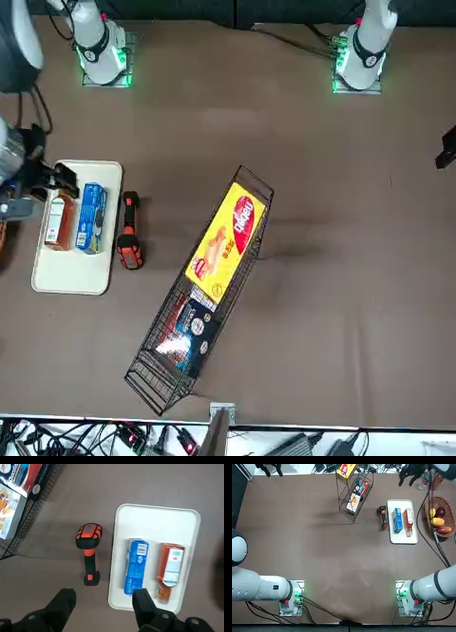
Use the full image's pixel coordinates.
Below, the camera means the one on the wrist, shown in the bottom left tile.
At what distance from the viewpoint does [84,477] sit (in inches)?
16.63

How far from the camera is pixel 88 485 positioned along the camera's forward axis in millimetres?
427

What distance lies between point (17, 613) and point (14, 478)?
0.51 m

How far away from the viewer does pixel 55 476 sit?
0.43m

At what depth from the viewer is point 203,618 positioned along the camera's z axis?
0.50 meters

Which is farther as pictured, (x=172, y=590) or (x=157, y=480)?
(x=172, y=590)

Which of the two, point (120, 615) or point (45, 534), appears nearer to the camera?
point (45, 534)

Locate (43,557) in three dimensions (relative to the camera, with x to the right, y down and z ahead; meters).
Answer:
(-0.254, 0.028, 0.489)

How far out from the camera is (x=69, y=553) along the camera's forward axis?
47.9 centimetres

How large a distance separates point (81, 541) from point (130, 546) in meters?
0.15

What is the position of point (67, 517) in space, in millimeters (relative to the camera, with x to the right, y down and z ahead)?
(-154, -109, 452)

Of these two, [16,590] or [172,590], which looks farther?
[16,590]

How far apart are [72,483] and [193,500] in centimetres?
38.0

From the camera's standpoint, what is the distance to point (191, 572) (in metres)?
0.46

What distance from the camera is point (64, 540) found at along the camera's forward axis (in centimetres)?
47.0

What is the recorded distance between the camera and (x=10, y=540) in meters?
0.48

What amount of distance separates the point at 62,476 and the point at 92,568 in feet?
1.00

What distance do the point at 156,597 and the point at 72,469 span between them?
1.704ft

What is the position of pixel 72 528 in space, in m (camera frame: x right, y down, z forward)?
(-0.140, -0.070, 0.460)

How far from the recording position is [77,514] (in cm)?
44.8

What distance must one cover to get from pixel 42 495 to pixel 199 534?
532mm

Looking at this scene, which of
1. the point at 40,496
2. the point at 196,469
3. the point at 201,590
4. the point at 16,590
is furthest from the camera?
the point at 16,590

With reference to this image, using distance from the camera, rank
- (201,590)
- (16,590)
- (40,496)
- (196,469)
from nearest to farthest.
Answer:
(196,469) < (40,496) < (201,590) < (16,590)
